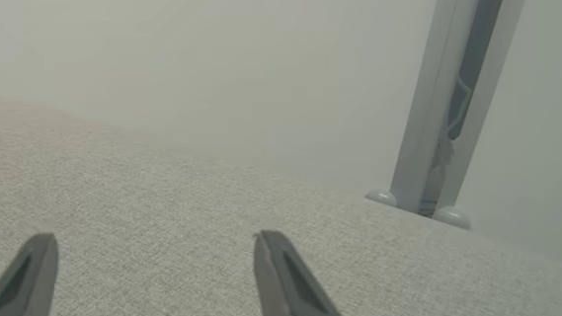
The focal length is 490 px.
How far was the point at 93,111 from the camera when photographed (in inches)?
32.36

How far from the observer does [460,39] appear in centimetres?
53.5

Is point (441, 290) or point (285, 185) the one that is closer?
point (441, 290)

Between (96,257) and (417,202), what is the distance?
1.509 ft

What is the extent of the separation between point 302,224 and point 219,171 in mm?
82

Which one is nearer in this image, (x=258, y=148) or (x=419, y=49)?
(x=419, y=49)

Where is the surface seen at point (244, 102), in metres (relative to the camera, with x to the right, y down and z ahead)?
(-0.050, -0.074, 0.666)

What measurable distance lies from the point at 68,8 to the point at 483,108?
0.61 metres

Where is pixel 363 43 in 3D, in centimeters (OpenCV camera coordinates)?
(8.3, -12.0, 57.2)

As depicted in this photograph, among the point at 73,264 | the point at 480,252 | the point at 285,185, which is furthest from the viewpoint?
the point at 285,185

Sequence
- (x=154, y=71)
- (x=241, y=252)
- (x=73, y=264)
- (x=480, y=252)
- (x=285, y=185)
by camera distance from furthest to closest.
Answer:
(x=154, y=71) > (x=285, y=185) > (x=480, y=252) > (x=241, y=252) > (x=73, y=264)

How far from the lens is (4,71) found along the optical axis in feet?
3.02

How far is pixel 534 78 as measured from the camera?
52.0cm

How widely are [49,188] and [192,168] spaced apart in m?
0.10

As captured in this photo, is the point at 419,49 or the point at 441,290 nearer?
the point at 441,290

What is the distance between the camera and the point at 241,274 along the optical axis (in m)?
0.22

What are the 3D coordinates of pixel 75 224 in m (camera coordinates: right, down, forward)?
(-0.105, 0.034, 0.236)

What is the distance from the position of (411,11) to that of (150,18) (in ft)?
1.14

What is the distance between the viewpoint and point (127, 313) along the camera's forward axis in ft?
0.59

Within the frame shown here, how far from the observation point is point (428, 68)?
555 millimetres

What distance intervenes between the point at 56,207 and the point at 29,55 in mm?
739

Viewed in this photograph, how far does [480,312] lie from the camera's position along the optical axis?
226 mm

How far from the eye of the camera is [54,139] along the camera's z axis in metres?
0.36
